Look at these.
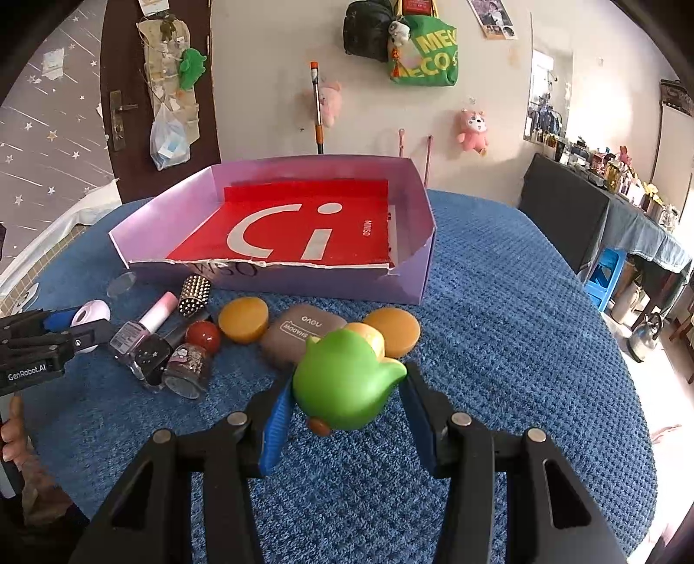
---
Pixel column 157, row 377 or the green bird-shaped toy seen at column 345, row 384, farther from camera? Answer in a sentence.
Of the two, pixel column 157, row 377 and the green bird-shaped toy seen at column 345, row 384, the farther is pixel column 157, row 377.
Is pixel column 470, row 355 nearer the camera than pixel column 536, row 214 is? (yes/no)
yes
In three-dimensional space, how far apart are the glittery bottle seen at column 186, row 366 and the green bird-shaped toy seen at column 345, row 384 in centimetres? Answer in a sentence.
The estimated distance from the green bird-shaped toy seen at column 345, row 384 to the glittery bottle seen at column 186, row 366 is 10.2 centimeters.
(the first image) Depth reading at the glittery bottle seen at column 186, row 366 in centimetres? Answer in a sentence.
Along the camera's viewing axis, the glittery bottle seen at column 186, row 366 is 13.2 centimeters out.
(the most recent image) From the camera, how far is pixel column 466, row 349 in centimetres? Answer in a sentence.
Pixel column 466, row 349 sits 16.9 centimeters from the camera.
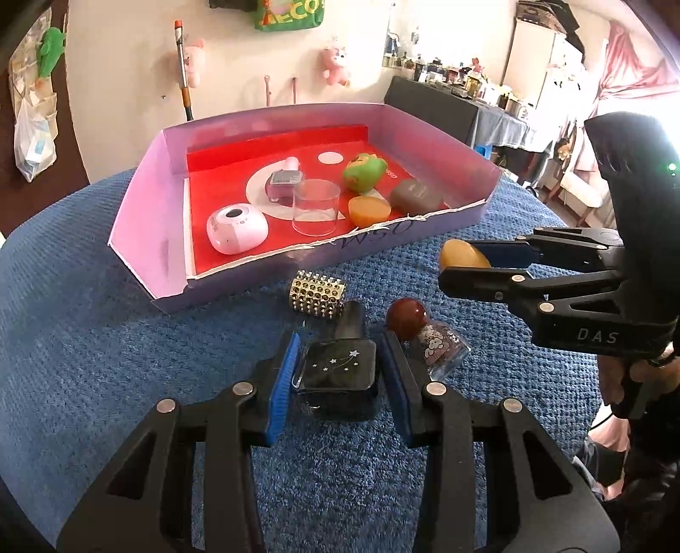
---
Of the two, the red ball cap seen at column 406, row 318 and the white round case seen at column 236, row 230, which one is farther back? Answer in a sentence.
Of the pair the red ball cap seen at column 406, row 318 and the white round case seen at column 236, row 230, the one farther out is the white round case.
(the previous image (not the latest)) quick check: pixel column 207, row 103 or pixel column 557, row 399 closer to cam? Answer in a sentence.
Depth-wise, of pixel column 207, row 103 and pixel column 557, row 399, the nearer is pixel column 557, row 399.
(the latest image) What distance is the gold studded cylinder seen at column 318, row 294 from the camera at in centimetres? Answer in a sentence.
The camera's distance to the gold studded cylinder seen at column 318, row 294 comes out to 14.9 centimeters.
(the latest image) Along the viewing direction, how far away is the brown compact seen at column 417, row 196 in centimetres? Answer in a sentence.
The brown compact seen at column 417, row 196 is at a depth of 23.6 centimeters.
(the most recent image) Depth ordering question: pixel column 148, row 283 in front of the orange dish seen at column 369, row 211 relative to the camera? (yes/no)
yes
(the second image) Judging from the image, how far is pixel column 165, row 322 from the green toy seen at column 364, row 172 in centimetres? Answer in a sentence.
From pixel column 165, row 322 to the green toy seen at column 364, row 172 it is 21.5 centimeters.
